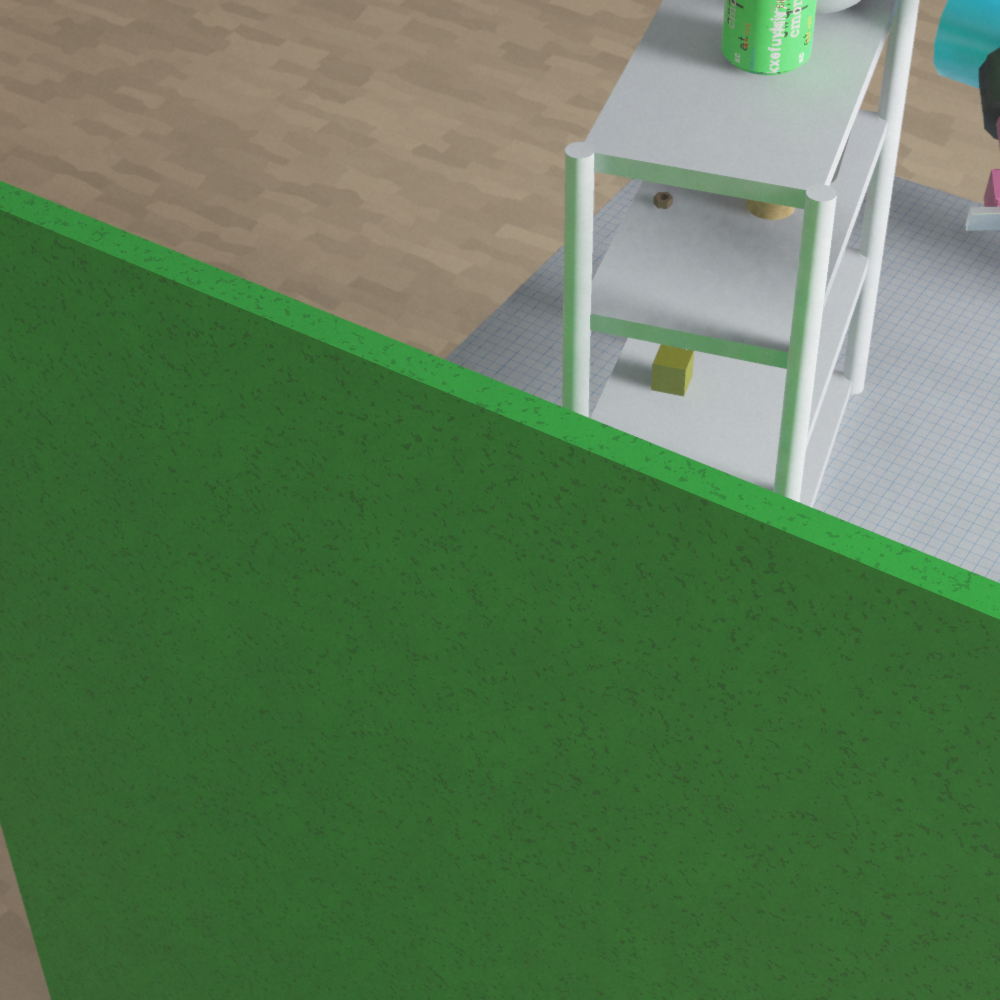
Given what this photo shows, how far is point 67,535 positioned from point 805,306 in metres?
0.517

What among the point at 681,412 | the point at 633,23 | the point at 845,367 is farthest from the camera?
the point at 633,23

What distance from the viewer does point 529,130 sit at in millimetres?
3539

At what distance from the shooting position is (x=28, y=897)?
1.614 meters

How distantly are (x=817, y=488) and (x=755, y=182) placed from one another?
17.84 inches

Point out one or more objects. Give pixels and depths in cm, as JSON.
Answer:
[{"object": "nut", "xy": [663, 200], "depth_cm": 155.2}]

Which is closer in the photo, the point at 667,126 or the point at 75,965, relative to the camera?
the point at 667,126

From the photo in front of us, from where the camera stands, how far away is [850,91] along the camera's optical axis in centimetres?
142.0

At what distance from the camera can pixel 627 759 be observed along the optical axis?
1051mm

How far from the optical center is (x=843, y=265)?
68.01 inches

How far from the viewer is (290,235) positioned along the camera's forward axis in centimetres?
331.8

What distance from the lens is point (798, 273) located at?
1372mm

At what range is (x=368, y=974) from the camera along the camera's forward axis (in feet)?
4.469

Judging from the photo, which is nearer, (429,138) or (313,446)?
(313,446)

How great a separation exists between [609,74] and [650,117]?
2330mm

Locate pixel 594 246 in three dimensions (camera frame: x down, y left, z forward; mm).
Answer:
(-251, -94, 2009)

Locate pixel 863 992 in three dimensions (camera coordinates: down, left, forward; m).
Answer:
(0.257, -0.190, 1.057)

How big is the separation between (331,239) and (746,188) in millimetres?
2022
